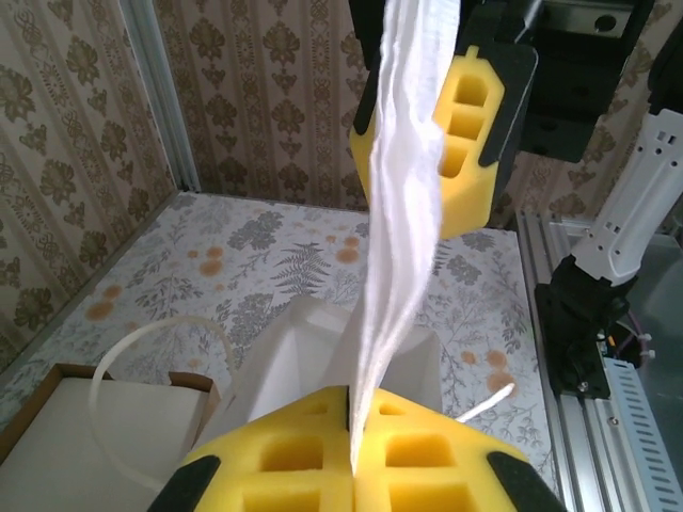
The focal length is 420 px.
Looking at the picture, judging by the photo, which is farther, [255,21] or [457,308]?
[255,21]

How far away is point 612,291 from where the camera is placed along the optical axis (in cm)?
49.3

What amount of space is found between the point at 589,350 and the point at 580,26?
0.55m

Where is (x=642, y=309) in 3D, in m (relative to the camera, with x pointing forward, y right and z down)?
(0.654, 0.473, 0.085)

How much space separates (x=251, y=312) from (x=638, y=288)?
2.102 feet

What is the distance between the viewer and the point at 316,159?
86.5cm

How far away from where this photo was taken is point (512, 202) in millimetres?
835

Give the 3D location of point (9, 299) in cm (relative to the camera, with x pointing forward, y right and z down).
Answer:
(58.1, -47.5, 6.0)

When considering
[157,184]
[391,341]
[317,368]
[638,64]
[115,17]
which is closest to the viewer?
[391,341]

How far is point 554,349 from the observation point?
58.2cm

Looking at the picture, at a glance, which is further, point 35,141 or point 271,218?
point 271,218

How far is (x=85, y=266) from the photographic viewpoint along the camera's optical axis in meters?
0.71

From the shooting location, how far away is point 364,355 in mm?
68

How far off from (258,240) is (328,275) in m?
0.16

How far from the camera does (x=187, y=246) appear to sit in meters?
0.77

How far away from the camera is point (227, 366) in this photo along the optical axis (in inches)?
22.58

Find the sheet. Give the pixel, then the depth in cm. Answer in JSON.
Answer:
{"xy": [400, 245], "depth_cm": 6.8}

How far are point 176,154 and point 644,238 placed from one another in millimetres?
854
